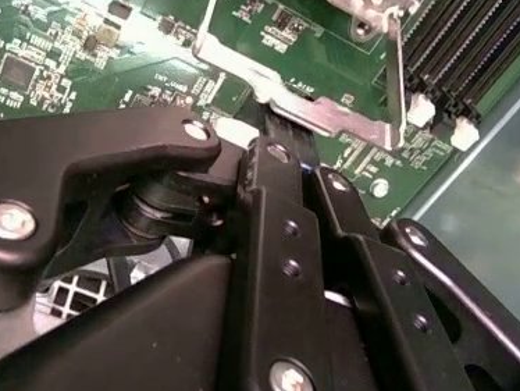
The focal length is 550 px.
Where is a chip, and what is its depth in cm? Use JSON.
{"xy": [15, 74], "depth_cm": 19.8}
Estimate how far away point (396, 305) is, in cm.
8.7
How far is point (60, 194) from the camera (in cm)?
7.9
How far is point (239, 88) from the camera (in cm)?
20.4
